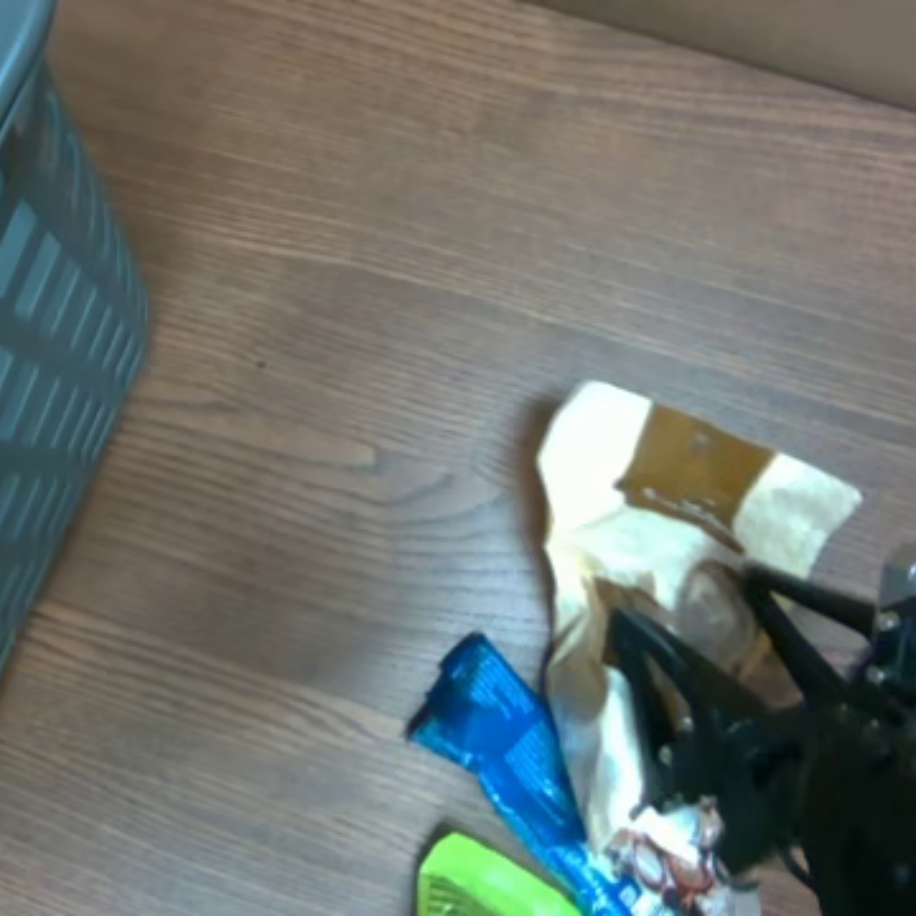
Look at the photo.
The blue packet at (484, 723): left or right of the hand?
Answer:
right
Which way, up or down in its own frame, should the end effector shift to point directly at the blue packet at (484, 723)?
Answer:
down
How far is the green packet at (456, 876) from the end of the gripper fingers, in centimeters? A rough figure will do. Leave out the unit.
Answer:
34
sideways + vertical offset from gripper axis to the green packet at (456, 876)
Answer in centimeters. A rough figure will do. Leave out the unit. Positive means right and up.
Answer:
(5, -28)
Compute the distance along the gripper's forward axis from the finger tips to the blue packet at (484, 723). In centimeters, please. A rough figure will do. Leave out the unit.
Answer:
23
